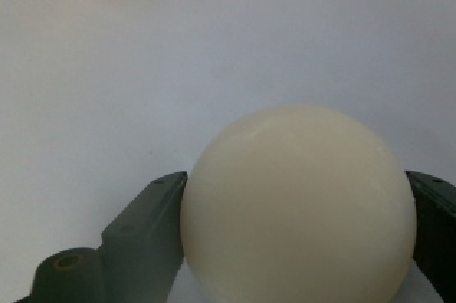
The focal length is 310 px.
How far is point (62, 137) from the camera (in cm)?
13.5
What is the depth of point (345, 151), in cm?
7.1
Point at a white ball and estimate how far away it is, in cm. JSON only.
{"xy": [298, 211], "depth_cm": 7.0}
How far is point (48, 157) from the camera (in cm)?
13.5
